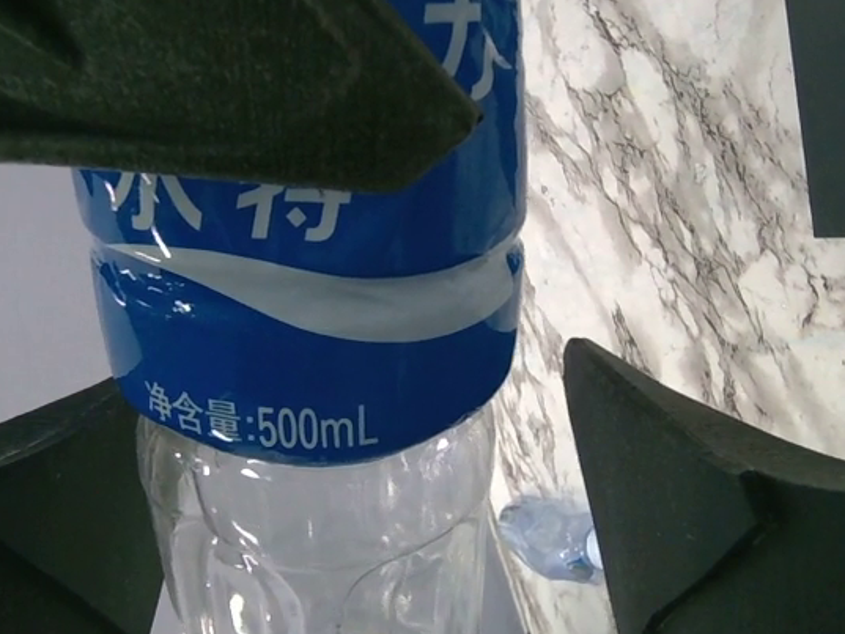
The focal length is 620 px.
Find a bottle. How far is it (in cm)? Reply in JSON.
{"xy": [548, 530], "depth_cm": 58.1}
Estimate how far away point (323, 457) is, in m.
0.076
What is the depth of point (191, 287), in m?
0.070
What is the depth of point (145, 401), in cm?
7.8
